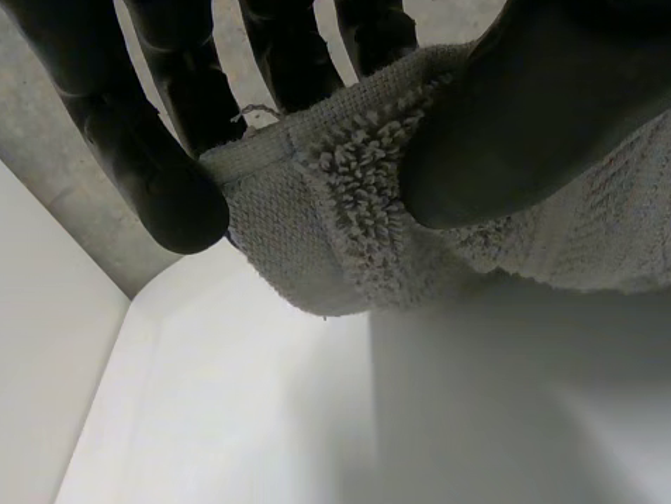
| pixel (x=215, y=299) distance from lens | 49.4cm |
| shallower of pixel (x=14, y=278) and pixel (x=217, y=248) | pixel (x=14, y=278) |
| pixel (x=237, y=427) depth value | 31.2cm |
| dist pixel (x=14, y=278) to pixel (x=237, y=427) | 29.7cm |
| pixel (x=0, y=316) distance to camera | 44.3cm |
| pixel (x=200, y=278) depth estimate | 56.5cm |
